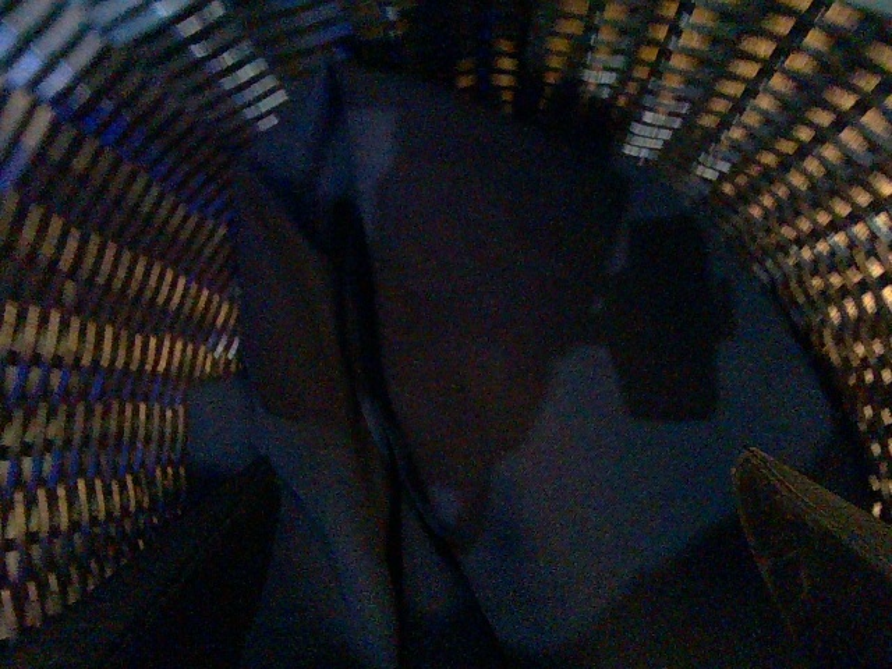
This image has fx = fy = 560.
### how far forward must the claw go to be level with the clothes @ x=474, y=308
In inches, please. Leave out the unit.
4.0

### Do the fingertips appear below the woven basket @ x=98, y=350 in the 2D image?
yes

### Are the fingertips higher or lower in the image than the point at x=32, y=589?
higher

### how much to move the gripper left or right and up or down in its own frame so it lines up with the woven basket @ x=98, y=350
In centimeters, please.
left 14.1, down 3.9

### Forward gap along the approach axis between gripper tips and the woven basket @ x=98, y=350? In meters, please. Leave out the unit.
0.104

